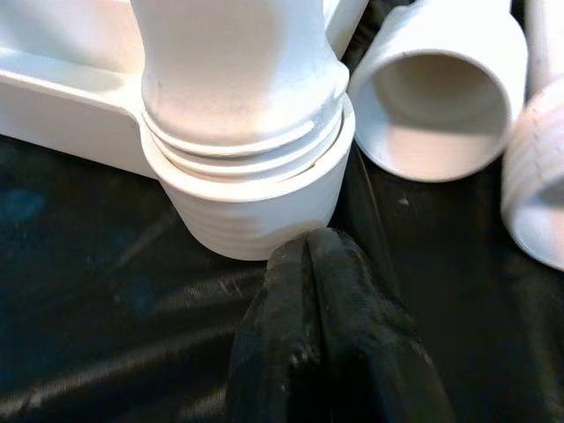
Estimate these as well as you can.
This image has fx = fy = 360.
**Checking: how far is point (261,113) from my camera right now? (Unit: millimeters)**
71 mm.

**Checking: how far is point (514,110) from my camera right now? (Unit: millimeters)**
119 mm.

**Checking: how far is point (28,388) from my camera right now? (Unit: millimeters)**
111 mm.

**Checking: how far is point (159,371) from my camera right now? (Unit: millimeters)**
114 mm.

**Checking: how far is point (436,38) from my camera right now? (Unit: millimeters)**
116 mm.

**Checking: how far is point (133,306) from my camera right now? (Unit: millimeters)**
129 mm.

